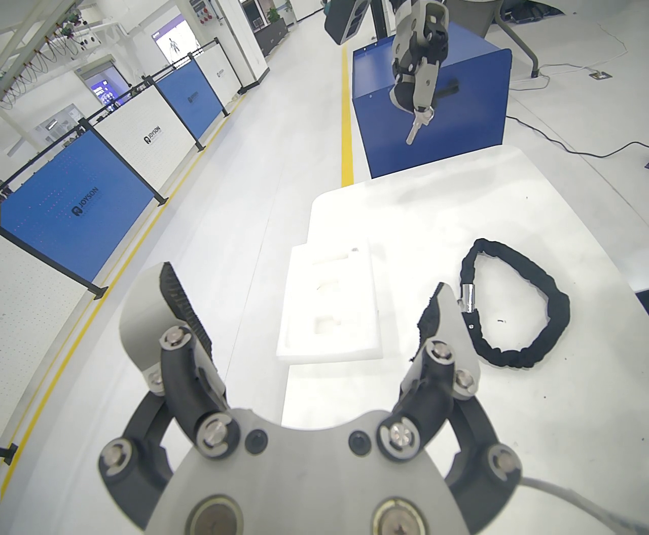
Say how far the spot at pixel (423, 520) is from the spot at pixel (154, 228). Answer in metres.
3.41 metres

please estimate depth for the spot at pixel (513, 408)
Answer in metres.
Looks like 0.32 metres.

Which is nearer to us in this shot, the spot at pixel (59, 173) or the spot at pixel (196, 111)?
The spot at pixel (59, 173) is in front.

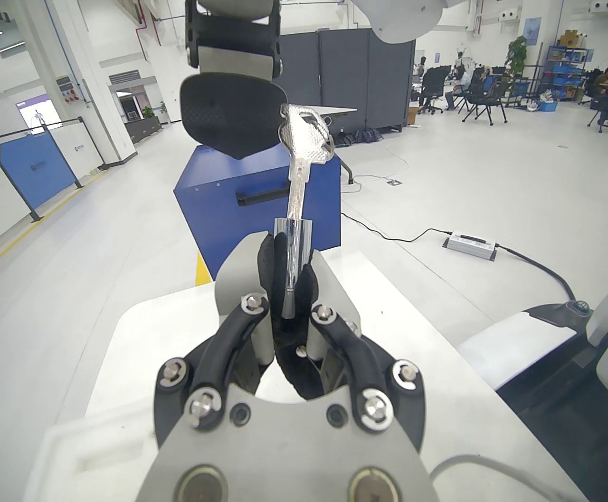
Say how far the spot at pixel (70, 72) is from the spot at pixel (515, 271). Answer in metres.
7.03 metres

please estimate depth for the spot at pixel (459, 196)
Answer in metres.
Looks like 2.05 metres.

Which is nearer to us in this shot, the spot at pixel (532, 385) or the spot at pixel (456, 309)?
The spot at pixel (532, 385) is in front.

